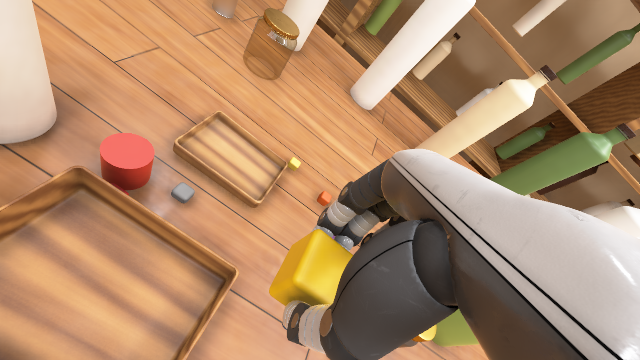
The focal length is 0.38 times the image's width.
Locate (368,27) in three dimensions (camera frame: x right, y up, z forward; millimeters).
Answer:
(284, 895, 1499)

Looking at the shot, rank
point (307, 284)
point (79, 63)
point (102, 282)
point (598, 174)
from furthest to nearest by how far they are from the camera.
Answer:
point (598, 174), point (79, 63), point (102, 282), point (307, 284)

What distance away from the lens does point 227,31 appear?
72.0cm

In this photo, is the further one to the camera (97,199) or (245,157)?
(245,157)

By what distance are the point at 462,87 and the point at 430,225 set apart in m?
2.36

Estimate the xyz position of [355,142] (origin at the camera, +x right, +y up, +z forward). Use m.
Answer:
(0.110, 0.117, 0.794)

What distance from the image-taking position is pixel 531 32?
1.71m

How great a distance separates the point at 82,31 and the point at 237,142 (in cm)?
33.5

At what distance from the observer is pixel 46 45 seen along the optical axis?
421 mm

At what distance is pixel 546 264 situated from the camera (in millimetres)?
65

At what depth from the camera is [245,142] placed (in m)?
0.54

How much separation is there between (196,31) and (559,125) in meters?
2.03

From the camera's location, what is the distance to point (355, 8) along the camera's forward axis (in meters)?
1.33

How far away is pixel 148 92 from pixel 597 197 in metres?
3.28

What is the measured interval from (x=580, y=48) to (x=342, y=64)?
5.858 feet

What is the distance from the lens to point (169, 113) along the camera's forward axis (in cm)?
48.4

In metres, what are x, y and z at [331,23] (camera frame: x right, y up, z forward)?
(0.063, 0.861, 1.406)

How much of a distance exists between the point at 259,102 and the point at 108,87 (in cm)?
29.4

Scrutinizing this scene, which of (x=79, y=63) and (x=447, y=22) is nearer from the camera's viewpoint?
(x=79, y=63)

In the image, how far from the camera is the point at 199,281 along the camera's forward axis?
1.201 ft

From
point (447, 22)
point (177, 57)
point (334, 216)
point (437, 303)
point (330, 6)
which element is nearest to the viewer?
point (437, 303)

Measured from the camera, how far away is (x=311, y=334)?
144mm
